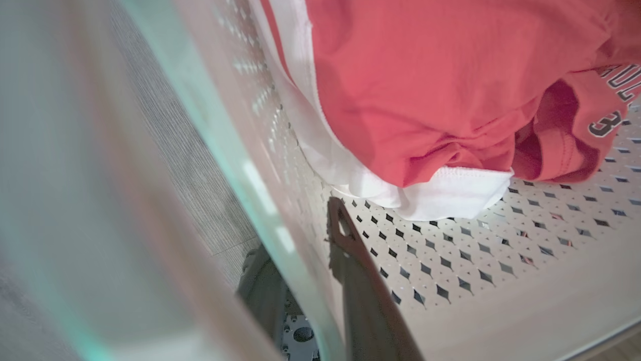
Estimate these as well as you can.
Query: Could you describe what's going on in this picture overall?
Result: A piece of red and white clothing lies in a pale plastic basket with small diamond-shaped holes in its base. Dark gripper fingers reach in from the bottom of the view, and a blurry pale rim with a mint-green edge crosses the left side. Part of a grey surface with a wood-like grain shows beyond it.
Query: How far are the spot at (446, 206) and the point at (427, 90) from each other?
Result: 3.8 inches.
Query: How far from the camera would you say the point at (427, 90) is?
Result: 5.5 inches.
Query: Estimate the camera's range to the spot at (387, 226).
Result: 8.6 inches.
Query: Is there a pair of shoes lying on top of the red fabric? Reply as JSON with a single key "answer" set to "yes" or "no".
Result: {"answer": "no"}
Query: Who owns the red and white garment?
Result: Can't tell from the photo.
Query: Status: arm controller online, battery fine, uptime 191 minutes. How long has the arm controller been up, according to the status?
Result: 191 minutes
